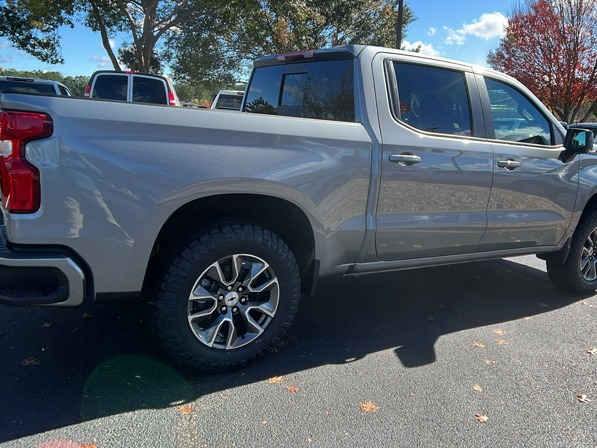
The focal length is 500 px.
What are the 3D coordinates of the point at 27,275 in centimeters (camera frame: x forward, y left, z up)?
(240, 132, -25)

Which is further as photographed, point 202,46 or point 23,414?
point 202,46

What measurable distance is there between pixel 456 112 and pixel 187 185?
2.23 metres

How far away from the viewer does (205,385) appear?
293cm

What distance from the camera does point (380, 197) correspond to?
3.32m

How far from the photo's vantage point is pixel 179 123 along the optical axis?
2608mm

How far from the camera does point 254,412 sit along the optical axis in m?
2.70

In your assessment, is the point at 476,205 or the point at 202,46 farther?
the point at 202,46

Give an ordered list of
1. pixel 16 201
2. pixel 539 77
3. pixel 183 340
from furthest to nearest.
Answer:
pixel 539 77, pixel 183 340, pixel 16 201

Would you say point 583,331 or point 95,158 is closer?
point 95,158

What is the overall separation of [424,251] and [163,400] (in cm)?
208

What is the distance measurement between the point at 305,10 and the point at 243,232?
56.0 feet

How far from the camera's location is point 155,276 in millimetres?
2837

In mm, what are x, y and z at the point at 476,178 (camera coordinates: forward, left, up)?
(3738, -1327, 339)

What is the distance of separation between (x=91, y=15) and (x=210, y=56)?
6.13 metres

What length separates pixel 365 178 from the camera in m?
3.22

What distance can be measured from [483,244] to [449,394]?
1475mm

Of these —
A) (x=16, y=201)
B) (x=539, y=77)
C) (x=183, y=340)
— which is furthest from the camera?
(x=539, y=77)

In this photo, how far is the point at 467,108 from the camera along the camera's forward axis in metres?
3.86

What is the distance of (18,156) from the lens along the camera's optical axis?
2.32m

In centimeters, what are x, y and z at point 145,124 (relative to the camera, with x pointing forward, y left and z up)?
(253, 78, 51)

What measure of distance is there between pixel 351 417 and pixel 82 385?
1526 mm

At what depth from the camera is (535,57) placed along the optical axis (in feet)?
61.5
